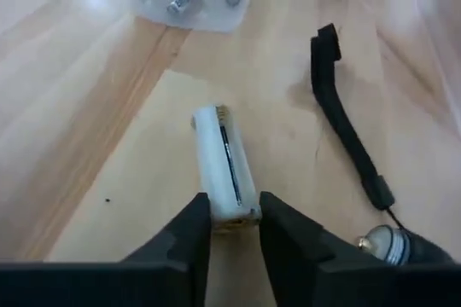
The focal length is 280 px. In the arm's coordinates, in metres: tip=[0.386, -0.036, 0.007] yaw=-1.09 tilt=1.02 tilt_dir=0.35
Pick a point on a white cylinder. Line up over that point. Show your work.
White cylinder: at (222, 162)
Spot straight below the gripper: (234, 205)
Gap right in the picture ≈ -0.007 m
Gap up in the picture ≈ 0.012 m
Picture right, in the arm's axes = (cos(yaw), sin(yaw)) = (cos(-1.09), sin(-1.09)) = (0.462, -0.887)
Picture up, in the arm's axes = (-sin(yaw), cos(yaw)) = (0.887, 0.462)
Move = gap right × picture right + gap up × picture up = -0.007 × (0.462, -0.887) + 0.012 × (0.887, 0.462) = (0.007, 0.012) m
New position = tip + move = (0.386, -0.036) + (0.007, 0.012) = (0.393, -0.024) m
Distance to move = √(0.007² + 0.012²) = 0.014 m
Lined up already (within 0.02 m)? 0.014 < 0.02, so yes
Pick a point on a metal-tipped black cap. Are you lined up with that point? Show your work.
Metal-tipped black cap: at (391, 246)
Spot straight below the gripper: (234, 205)
Gap right in the picture ≈ 0.053 m
Gap up in the picture ≈ -0.017 m
Picture right, in the arm's axes = (cos(yaw), sin(yaw)) = (cos(-1.09), sin(-1.09)) = (0.462, -0.887)
Picture up, in the arm's axes = (-sin(yaw), cos(yaw)) = (0.887, 0.462)
Move = gap right × picture right + gap up × picture up = 0.053 × (0.462, -0.887) + (-0.017) × (0.887, 0.462) = (0.009, -0.055) m
New position = tip + move = (0.386, -0.036) + (0.009, -0.055) = (0.395, -0.091) m
Distance to move = √(0.009² + (-0.055)²) = 0.056 m
Lined up (within 0.02 m)? 0.056 ≥ 0.02, so no
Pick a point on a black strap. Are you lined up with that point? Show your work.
Black strap: at (343, 119)
Spot straight below the gripper: (234, 205)
Gap right in the picture ≈ 0.065 m
Gap up in the picture ≈ 0.057 m
Picture right, in the arm's axes = (cos(yaw), sin(yaw)) = (cos(-1.09), sin(-1.09)) = (0.462, -0.887)
Picture up, in the arm's axes = (-sin(yaw), cos(yaw)) = (0.887, 0.462)
Move = gap right × picture right + gap up × picture up = 0.065 × (0.462, -0.887) + 0.057 × (0.887, 0.462) = (0.081, -0.031) m
New position = tip + move = (0.386, -0.036) + (0.081, -0.031) = (0.467, -0.067) m
Distance to move = √(0.081² + (-0.031)²) = 0.087 m
Lined up (within 0.02 m)? 0.087 ≥ 0.02, so no
